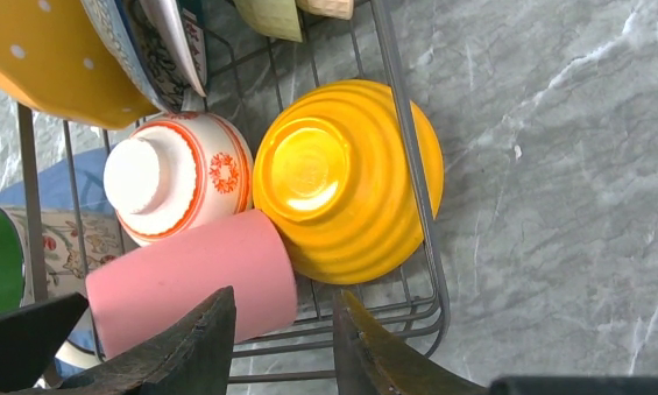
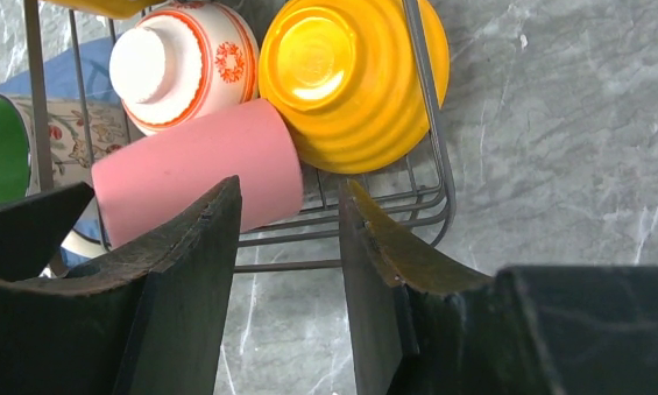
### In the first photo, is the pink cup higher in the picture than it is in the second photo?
no

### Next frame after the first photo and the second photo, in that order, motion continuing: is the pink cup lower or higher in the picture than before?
higher

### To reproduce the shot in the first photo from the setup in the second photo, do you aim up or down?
up

